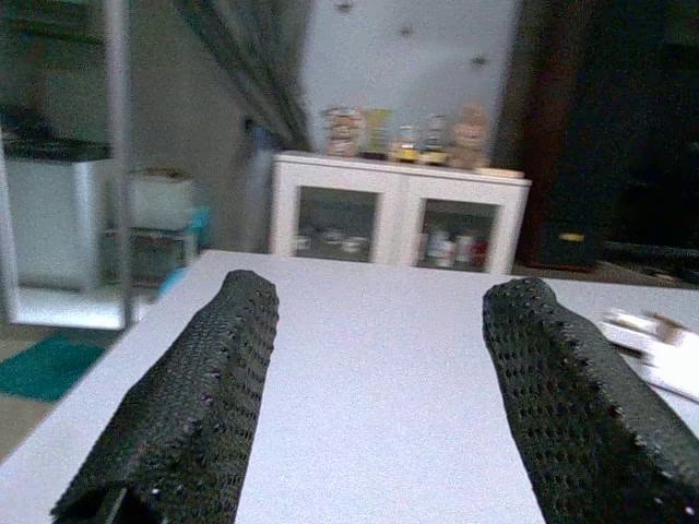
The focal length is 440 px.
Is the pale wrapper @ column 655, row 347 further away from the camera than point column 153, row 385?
yes
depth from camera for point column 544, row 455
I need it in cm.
7.6 cm
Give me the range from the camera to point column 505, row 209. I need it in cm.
129.9 cm
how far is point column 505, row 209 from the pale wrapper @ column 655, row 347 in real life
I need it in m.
0.774 m
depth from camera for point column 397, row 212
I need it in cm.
127.5 cm
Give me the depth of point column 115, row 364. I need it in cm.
46.8 cm
